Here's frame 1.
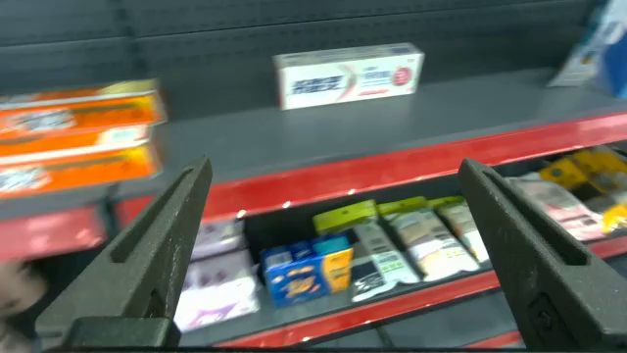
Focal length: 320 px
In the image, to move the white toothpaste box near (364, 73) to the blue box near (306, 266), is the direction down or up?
down

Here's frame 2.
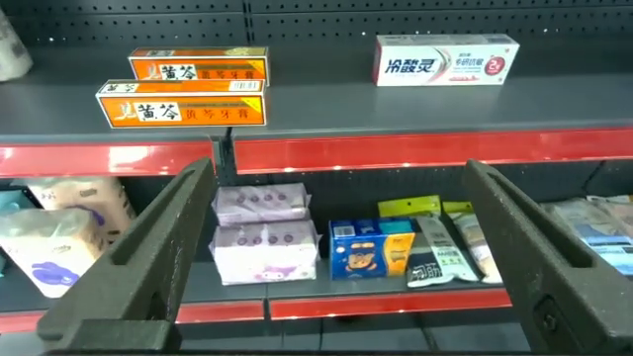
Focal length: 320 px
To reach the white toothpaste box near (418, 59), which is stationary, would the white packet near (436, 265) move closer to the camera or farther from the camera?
closer

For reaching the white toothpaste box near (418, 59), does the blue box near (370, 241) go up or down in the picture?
up

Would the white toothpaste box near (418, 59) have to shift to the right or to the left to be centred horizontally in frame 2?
left

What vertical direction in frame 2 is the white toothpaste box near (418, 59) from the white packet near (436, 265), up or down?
up

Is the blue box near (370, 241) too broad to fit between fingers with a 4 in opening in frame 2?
yes

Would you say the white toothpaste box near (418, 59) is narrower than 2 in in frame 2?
no

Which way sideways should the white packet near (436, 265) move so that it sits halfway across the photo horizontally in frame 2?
left

